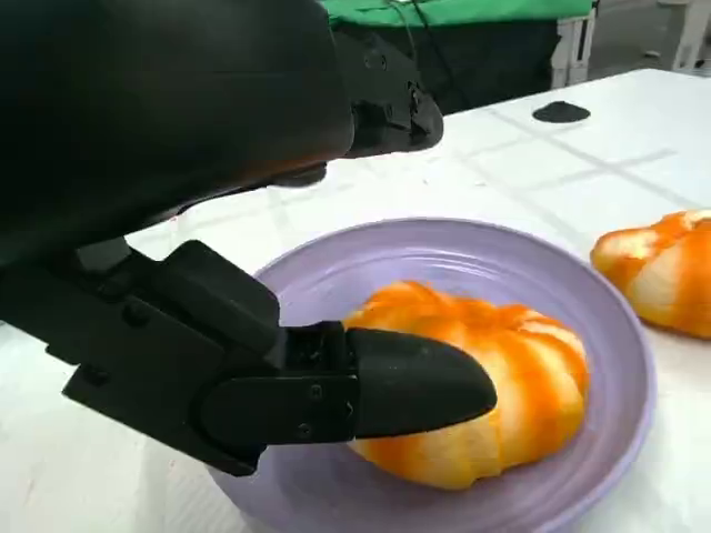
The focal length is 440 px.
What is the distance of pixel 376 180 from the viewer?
410mm

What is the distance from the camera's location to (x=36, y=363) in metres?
0.260

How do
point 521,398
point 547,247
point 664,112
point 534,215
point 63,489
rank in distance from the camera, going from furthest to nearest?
point 664,112 → point 534,215 → point 547,247 → point 63,489 → point 521,398

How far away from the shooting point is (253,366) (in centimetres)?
9.1

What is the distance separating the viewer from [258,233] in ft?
1.178

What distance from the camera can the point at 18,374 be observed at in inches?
9.99

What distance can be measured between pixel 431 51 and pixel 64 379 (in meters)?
0.703

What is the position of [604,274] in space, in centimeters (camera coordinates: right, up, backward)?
(12.8, -0.4, -22.9)

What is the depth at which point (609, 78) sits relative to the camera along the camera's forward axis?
22.71 inches

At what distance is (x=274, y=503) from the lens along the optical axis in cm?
15.8

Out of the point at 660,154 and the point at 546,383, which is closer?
the point at 546,383

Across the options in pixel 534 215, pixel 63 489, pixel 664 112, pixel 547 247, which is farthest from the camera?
pixel 664 112

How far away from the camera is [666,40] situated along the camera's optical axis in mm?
942

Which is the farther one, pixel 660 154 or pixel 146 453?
pixel 660 154

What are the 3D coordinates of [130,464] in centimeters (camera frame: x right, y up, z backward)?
(-10.2, -8.7, -19.1)

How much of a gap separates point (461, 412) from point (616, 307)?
12.9cm

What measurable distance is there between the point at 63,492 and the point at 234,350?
0.159m

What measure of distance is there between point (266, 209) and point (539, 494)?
318 mm

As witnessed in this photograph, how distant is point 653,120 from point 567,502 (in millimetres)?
432

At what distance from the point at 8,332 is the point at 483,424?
1.039 feet

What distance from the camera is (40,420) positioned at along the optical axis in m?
0.222

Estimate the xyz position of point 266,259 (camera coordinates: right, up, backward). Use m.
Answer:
(-0.070, 0.007, -0.322)

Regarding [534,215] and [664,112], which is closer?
[534,215]
